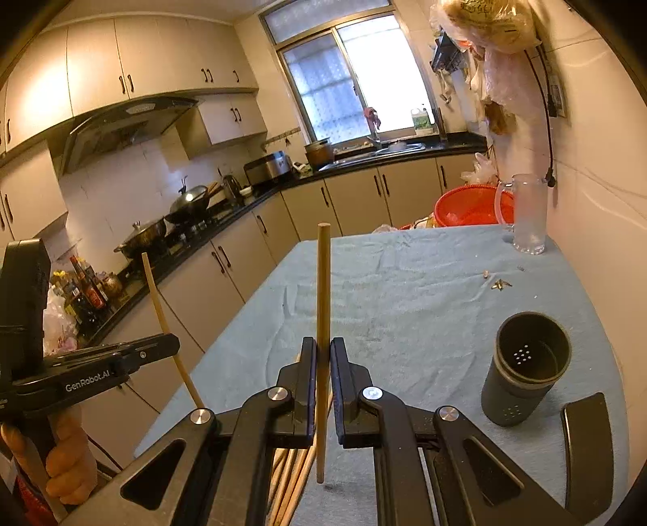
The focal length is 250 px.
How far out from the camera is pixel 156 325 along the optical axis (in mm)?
875

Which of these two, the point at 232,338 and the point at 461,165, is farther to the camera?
the point at 461,165

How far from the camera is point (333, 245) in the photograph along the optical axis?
0.665 meters

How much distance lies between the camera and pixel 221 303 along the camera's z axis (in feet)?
3.993

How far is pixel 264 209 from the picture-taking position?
155.8 centimetres

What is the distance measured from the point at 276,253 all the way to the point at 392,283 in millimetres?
1307

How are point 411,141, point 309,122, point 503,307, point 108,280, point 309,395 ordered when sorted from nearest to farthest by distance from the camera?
point 309,395
point 503,307
point 108,280
point 411,141
point 309,122

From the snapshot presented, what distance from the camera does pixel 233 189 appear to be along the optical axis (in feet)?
5.941

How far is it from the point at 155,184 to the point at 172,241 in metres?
0.485

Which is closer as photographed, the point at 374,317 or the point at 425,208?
the point at 374,317

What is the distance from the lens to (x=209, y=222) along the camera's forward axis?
134.8 cm

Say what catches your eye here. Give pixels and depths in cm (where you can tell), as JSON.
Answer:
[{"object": "glass mug", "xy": [526, 211]}, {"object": "holder", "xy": [526, 364]}, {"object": "red basket", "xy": [469, 206], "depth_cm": 84.7}]

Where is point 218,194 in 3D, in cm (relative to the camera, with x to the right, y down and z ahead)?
(-81.7, -70.3, 183.8)

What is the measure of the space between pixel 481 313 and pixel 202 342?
3.774 ft

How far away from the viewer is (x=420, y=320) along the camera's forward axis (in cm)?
35.2

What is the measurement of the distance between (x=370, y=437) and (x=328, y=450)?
0.217 metres

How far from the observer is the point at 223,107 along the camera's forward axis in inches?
57.65

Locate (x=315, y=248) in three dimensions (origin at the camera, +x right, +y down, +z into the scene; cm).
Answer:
(-0.9, -8.7, 68.6)
